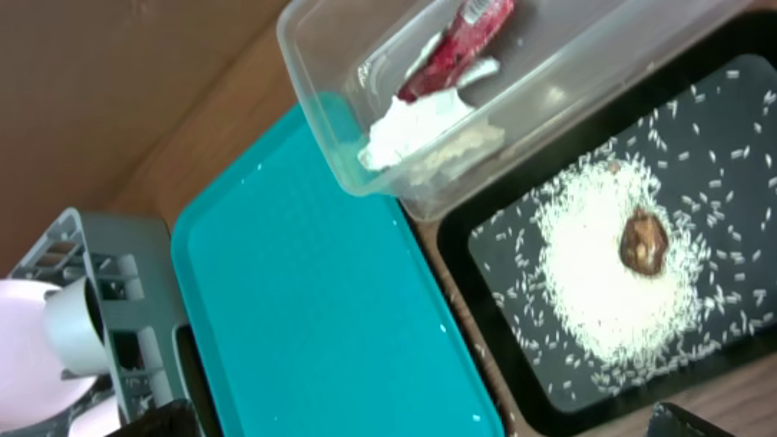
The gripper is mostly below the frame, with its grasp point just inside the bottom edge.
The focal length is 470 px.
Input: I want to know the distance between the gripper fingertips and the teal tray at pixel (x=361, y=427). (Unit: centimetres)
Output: 36.7 cm
